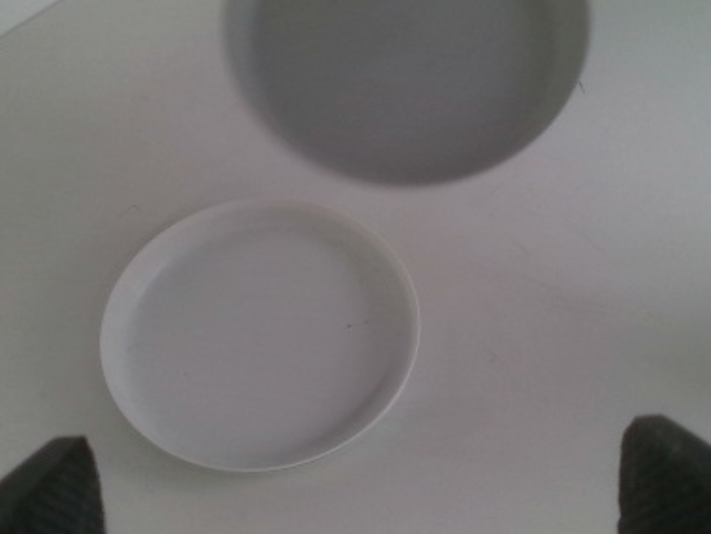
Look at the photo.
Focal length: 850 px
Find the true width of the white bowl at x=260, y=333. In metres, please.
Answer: 0.187 m, roughly.
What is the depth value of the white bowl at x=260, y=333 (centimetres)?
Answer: Estimated at 52.1 cm.
